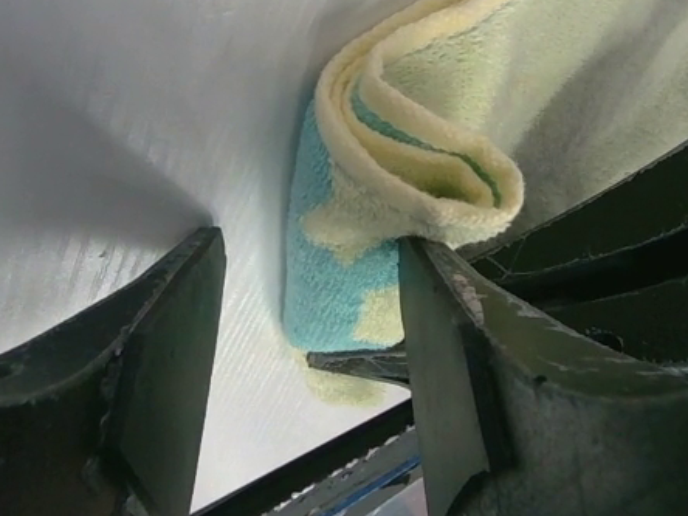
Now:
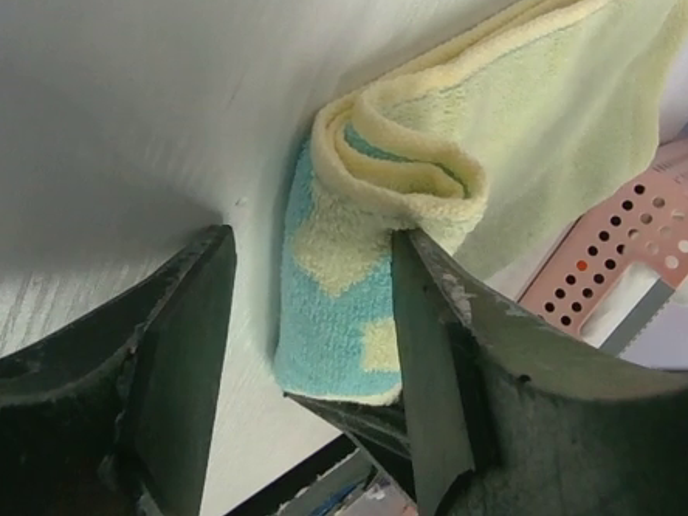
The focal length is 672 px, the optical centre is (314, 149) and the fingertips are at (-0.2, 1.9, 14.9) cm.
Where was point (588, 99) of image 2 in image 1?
[684, 17]
